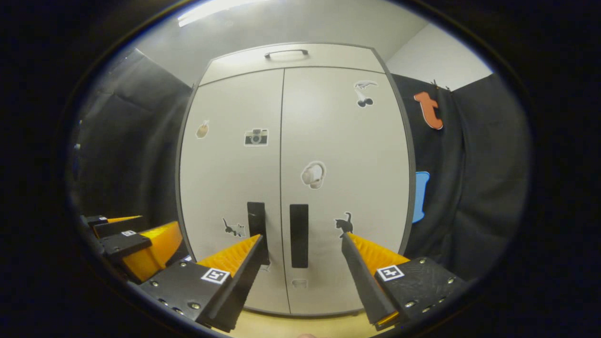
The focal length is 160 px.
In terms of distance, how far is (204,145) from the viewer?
0.268 m

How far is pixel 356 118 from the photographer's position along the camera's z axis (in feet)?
0.824

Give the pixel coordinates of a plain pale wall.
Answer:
(439, 55)

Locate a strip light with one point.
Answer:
(225, 4)

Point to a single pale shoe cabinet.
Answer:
(329, 140)

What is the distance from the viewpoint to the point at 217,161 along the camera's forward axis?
0.264 metres

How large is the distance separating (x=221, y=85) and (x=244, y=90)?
7.6 centimetres

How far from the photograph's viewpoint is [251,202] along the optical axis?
250 mm

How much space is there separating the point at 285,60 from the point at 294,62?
0.025 meters

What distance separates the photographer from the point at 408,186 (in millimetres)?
235

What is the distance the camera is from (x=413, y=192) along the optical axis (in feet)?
0.766

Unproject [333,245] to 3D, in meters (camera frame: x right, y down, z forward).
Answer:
(0.058, 0.155, 0.238)

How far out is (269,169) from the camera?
0.256 m

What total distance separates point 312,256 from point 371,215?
13.8 centimetres

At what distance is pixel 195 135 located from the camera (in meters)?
0.272

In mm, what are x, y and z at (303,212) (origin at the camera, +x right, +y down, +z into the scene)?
(4, 81, 245)

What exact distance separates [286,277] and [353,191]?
0.792 feet
